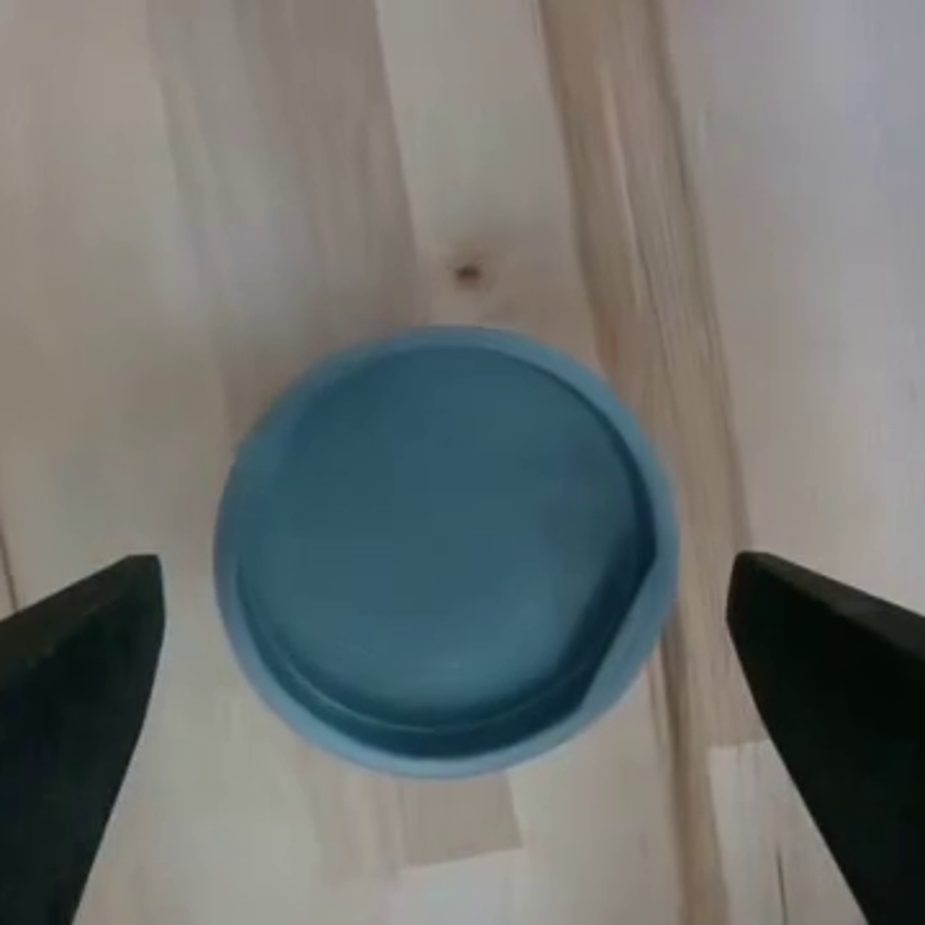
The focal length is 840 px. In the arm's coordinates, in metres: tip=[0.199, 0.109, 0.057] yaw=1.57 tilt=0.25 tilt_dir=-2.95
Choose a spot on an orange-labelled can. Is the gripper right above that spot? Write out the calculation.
Orange-labelled can: at (445, 546)
Going straight down, the gripper lands at: (464, 590)
Gap right in the image ≈ -0.003 m
Gap up in the image ≈ 0.006 m
Image right, in the arm's axes = (cos(yaw), sin(yaw)) = (cos(1.57), sin(1.57)) = (0.001, 1.000)
Image up, in the arm's axes = (-sin(yaw), cos(yaw)) = (-1.000, 0.001)
Move = gap right × image right + gap up × image up = -0.003 × (0.001, 1.000) + 0.006 × (-1.000, 0.001) = (-0.006, -0.003) m
Target = tip + move = (0.199, 0.109) + (-0.006, -0.003) = (0.193, 0.106) m
Distance to move = √((-0.006)² + (-0.003)²) = 0.007 m
Lined up (within 0.02 m)? 0.007 < 0.02, so yes
